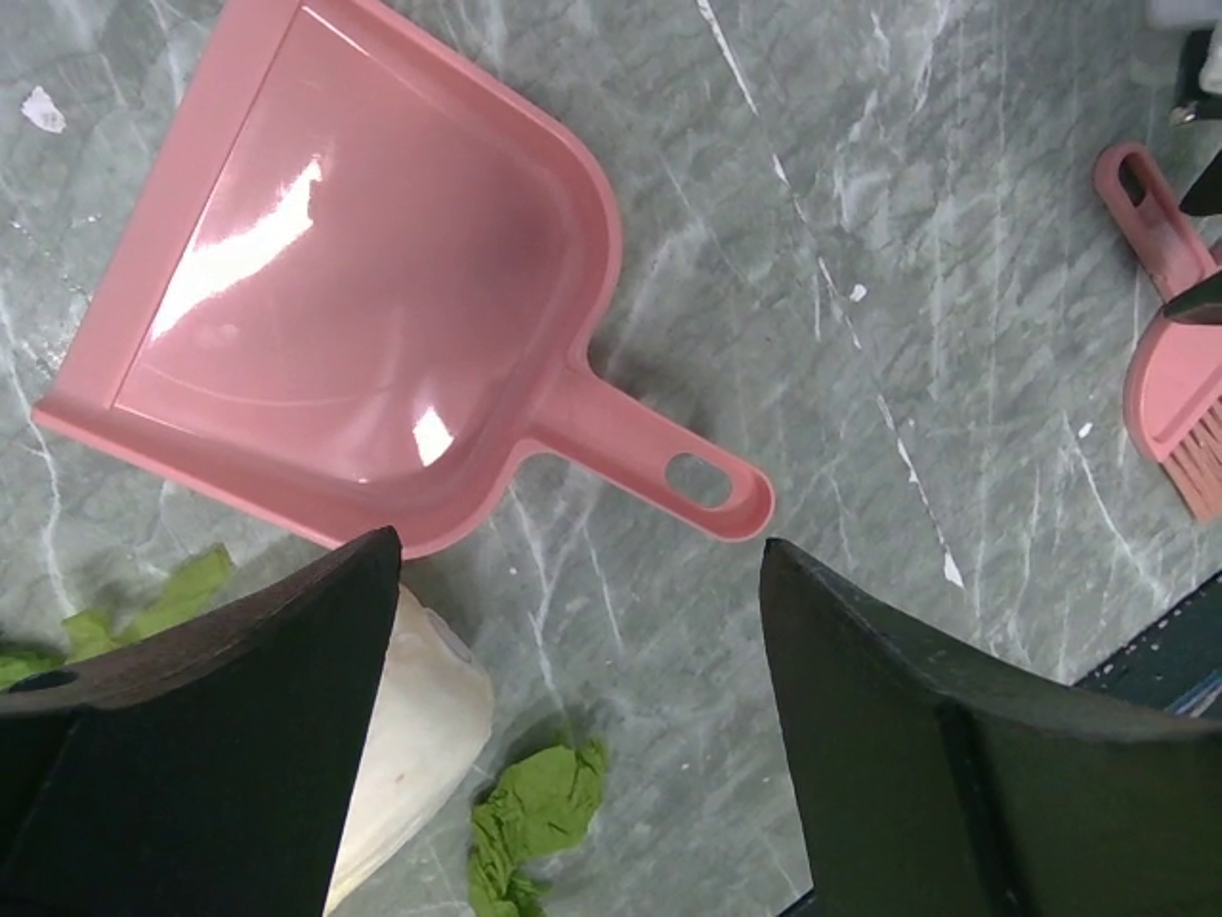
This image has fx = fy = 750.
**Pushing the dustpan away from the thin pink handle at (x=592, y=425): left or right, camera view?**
left

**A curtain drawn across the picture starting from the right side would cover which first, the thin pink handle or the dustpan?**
the thin pink handle

